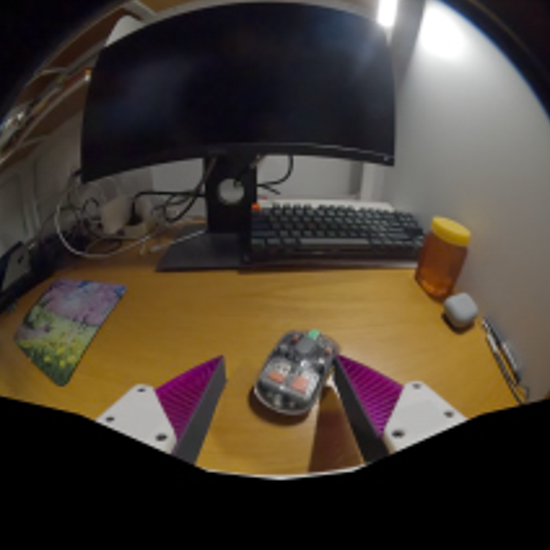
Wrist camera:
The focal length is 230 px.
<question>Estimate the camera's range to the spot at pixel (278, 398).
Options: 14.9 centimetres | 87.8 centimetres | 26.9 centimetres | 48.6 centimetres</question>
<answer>14.9 centimetres</answer>
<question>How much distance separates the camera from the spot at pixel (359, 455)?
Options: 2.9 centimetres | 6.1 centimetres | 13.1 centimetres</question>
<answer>13.1 centimetres</answer>
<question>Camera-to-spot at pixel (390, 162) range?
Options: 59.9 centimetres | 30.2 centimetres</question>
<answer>30.2 centimetres</answer>
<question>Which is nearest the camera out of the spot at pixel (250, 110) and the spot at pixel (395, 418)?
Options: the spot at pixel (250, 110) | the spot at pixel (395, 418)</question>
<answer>the spot at pixel (395, 418)</answer>
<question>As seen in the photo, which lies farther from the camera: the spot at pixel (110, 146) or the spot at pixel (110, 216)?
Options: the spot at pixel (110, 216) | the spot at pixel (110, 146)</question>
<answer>the spot at pixel (110, 216)</answer>
